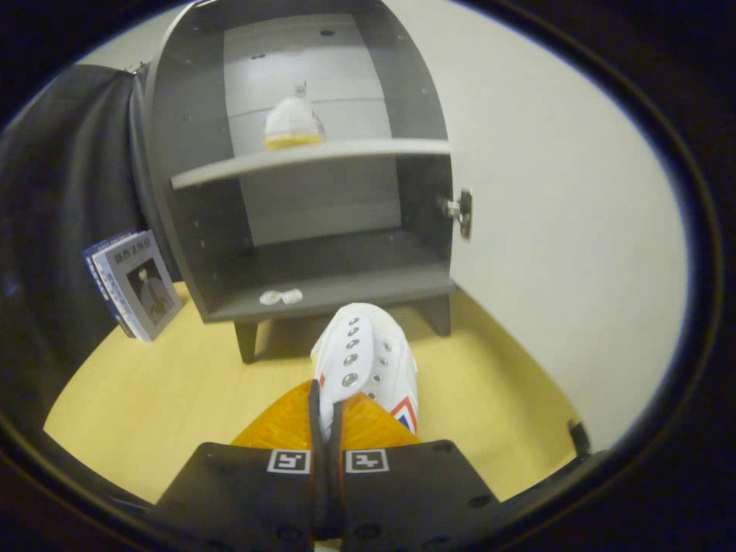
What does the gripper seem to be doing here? Putting a shoe into a cabinet
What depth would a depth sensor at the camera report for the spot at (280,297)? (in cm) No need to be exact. 32 cm
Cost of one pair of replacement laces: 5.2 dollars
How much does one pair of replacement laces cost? 5.2 dollars
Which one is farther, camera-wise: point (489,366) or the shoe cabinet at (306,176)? The shoe cabinet at (306,176)
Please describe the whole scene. A gripper with orange fingers is at a white shoe in front of a small dark grey cabinet, which stands on a yellow wood-like surface. Another white item with a yellow edge sits on the cabinet's shelf, and a small white object lies on its bottom panel. Books stand to the left beside a dark curtain, and a pale wall is on the right.
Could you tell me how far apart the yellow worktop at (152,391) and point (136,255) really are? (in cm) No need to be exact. 32 cm
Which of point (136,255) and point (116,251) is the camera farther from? Point (136,255)
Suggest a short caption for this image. Gripper with a white shoe by a grey cabinet
